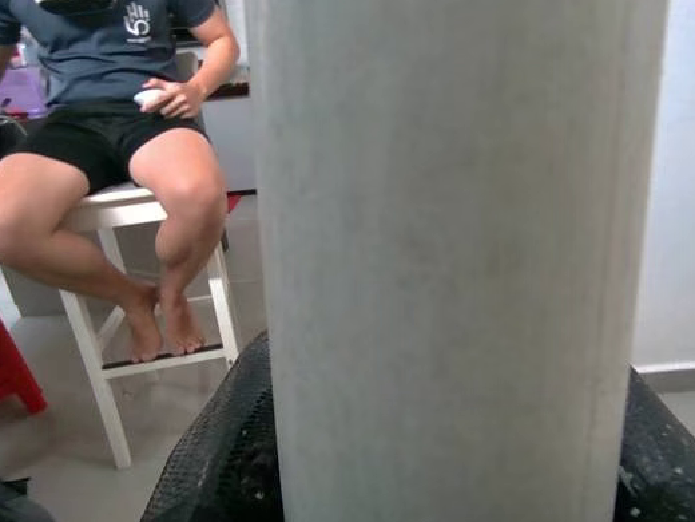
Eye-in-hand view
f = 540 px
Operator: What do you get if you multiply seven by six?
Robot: Forty-two
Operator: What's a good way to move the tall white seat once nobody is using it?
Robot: Lift it by its frame
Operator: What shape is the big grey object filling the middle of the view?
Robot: Tall, with nearly straight sides
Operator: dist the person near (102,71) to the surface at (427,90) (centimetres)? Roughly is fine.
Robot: 128 cm
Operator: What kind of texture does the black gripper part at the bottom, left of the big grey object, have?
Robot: Mesh
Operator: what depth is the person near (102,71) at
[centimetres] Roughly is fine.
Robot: 116 cm
